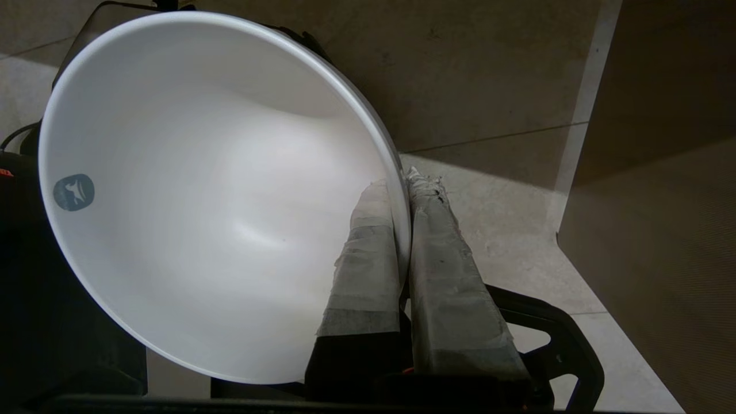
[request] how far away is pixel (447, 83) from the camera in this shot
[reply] That's 59.8 cm.
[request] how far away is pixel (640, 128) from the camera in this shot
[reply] That's 38.3 cm.
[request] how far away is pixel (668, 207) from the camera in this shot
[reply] That's 31.7 cm.
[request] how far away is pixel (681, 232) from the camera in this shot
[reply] That's 29.5 cm.
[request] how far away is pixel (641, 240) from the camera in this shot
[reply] That's 35.0 cm.
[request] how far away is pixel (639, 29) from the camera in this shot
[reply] That's 42.2 cm.
